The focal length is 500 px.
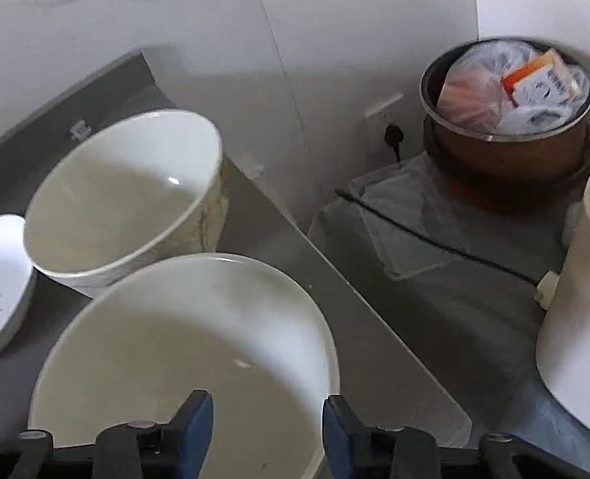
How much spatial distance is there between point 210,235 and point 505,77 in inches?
18.29

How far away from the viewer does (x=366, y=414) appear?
0.256m

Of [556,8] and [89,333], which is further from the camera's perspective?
[556,8]

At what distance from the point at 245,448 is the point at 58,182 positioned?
242 millimetres

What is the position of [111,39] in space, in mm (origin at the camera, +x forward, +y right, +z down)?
(514, -207, -235)

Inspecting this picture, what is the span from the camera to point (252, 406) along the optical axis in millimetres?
273

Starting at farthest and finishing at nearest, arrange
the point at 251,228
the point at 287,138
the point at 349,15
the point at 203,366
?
the point at 287,138
the point at 349,15
the point at 251,228
the point at 203,366

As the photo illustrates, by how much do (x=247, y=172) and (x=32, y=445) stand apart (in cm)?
67.7

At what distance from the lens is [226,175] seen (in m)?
0.415

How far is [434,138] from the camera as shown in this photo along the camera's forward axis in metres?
0.658

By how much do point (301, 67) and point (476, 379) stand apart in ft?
1.548

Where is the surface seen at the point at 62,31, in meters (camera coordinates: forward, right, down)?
(0.477, -0.253, -0.238)

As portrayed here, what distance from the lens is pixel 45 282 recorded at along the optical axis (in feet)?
1.273

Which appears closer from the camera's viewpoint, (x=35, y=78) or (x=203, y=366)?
(x=203, y=366)

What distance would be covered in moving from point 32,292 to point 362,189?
47.0cm

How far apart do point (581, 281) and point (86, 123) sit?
530mm

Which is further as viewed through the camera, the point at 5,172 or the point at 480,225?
the point at 480,225

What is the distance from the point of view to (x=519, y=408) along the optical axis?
48.1 centimetres

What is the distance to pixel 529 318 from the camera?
523 millimetres

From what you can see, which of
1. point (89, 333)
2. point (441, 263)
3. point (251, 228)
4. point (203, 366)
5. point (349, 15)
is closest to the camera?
point (89, 333)

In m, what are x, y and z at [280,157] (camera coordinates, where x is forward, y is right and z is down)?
(0.753, -0.022, -0.126)

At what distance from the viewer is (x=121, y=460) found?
0.073 metres

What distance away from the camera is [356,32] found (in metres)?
0.692
